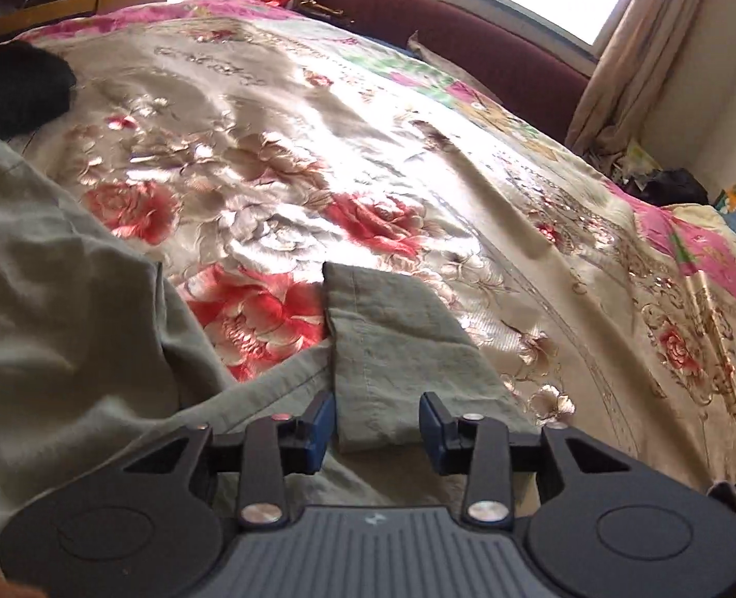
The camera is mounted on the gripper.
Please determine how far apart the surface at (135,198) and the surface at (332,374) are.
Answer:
19.4 cm
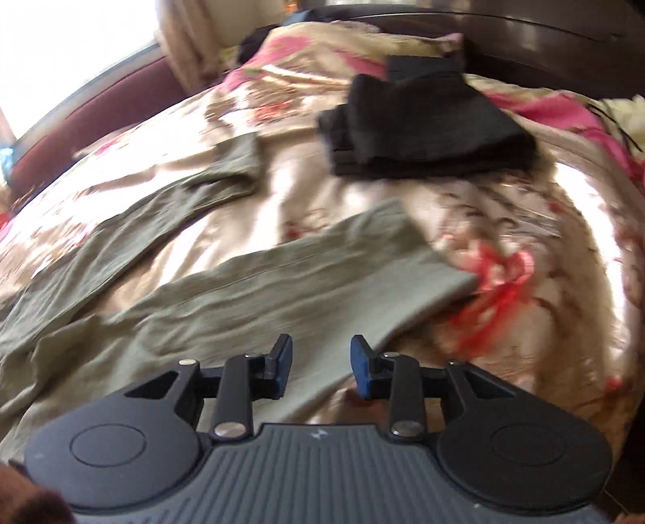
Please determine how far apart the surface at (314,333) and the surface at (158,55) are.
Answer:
243.9 cm
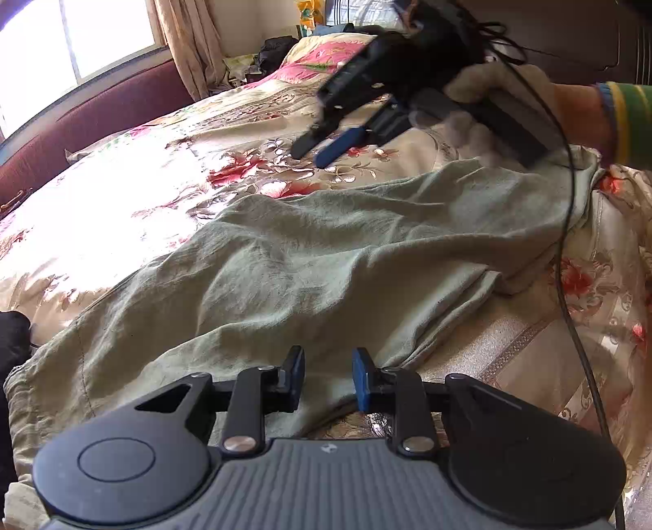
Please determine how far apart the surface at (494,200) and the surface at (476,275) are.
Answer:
13.5 cm
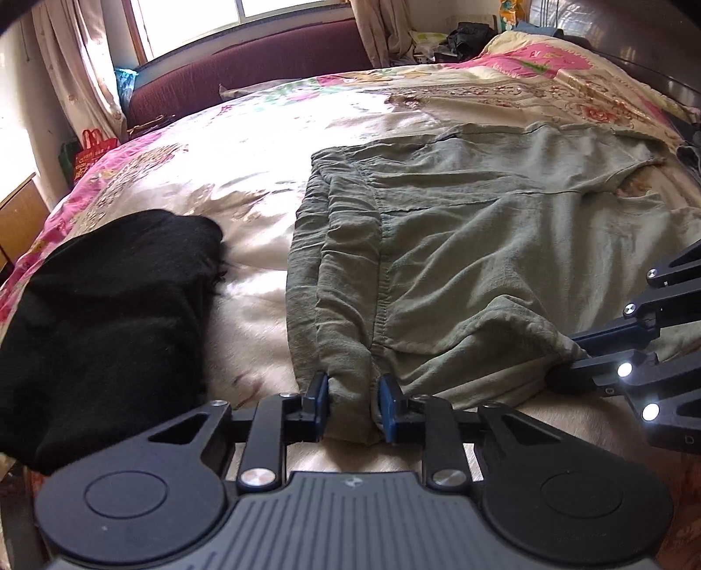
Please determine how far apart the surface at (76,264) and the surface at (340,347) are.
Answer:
24.9 cm
